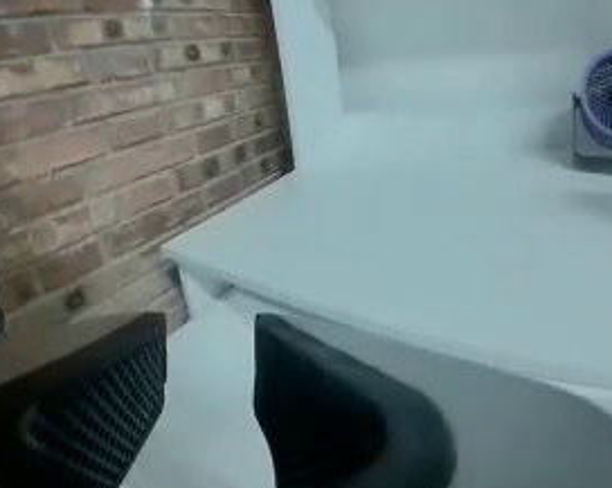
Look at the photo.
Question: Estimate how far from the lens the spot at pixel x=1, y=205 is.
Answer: 34.0 cm

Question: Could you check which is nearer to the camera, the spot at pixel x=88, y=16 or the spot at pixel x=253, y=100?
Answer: the spot at pixel x=88, y=16

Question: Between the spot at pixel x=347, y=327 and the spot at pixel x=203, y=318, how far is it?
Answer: 26.9 cm

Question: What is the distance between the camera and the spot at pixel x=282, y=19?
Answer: 57.3 cm

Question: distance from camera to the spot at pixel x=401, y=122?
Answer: 78.0 cm

